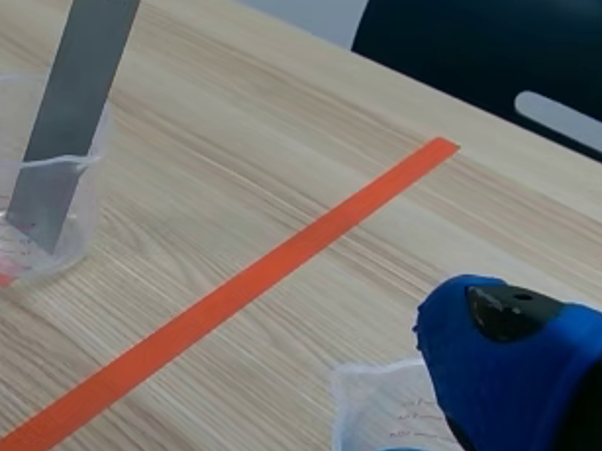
(1) Can you tell me whether the point at x=344, y=16 or the point at x=55, y=204 is closer to the camera?
Solution: The point at x=55, y=204
(2) Figure out whether the point at x=395, y=442 or the point at x=177, y=351 is nearer the camera.
Solution: The point at x=395, y=442
(3) Find the distance between the point at x=26, y=106 and the camera. [meters]
Solution: 0.427 m
(4) Compute the depth of the point at x=336, y=146 in camera coordinates. [meters]
Solution: 0.577 m
